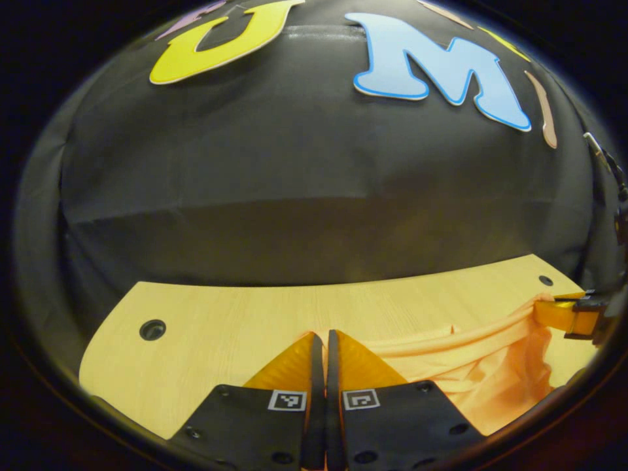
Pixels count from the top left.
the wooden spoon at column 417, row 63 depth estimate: not in frame
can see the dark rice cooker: N
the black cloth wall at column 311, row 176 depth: 29.5 centimeters
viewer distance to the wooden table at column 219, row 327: 27.3 centimeters
